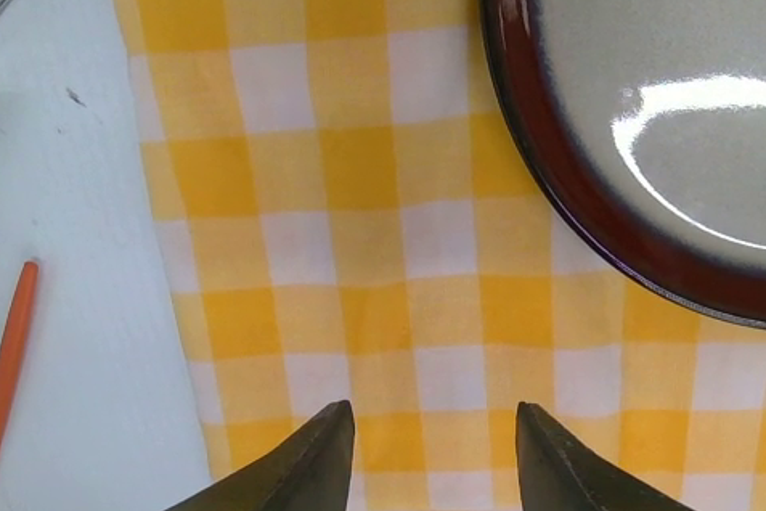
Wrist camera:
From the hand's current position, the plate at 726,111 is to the right.
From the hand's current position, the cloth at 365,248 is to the left.
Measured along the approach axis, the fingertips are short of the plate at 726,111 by 82 millimeters.
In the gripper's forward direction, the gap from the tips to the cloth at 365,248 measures 74 millimeters.
